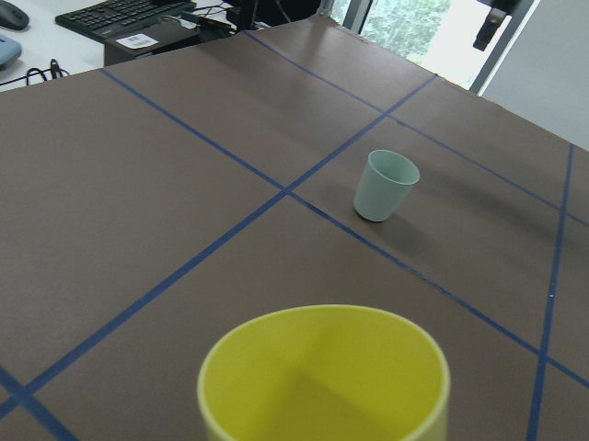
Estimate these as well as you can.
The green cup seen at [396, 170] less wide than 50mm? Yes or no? no
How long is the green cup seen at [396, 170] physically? The longest visible dimension of the green cup seen at [396, 170] is 104mm.
